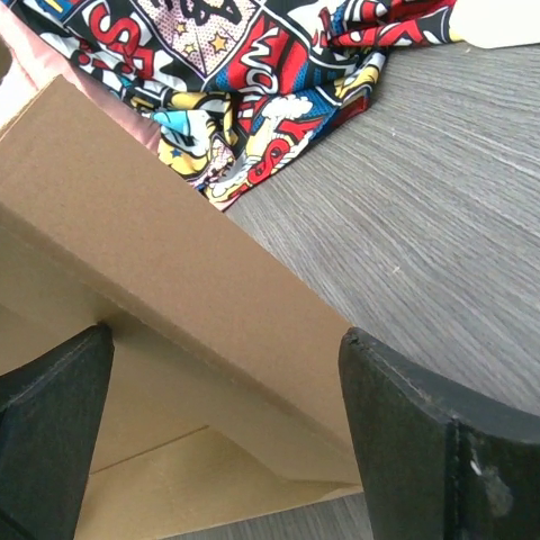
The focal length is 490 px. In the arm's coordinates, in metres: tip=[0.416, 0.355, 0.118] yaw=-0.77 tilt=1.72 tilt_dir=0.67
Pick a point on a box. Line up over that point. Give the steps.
Box: pixel (7, 258)
Spot straight below the gripper: (221, 334)
Gap right in the image ~ -0.022 m
Gap up in the image ~ -0.002 m
Image right, in the arm's axes = (cos(yaw), sin(yaw)) = (cos(-0.77), sin(-0.77)) = (0.718, -0.696)
Image up, in the arm's axes = (-sin(yaw), cos(yaw)) = (0.696, 0.718)
Move = gap right * image right + gap up * image up = -0.022 * (0.718, -0.696) + (-0.002) * (0.696, 0.718) = (-0.017, 0.014) m
New position = tip + move = (0.416, 0.355) + (-0.017, 0.014) = (0.399, 0.369) m
Length of the move = sqrt((-0.017)**2 + 0.014**2) = 0.022 m
Already lined up (within 0.02 m)? 0.022 >= 0.02, so no
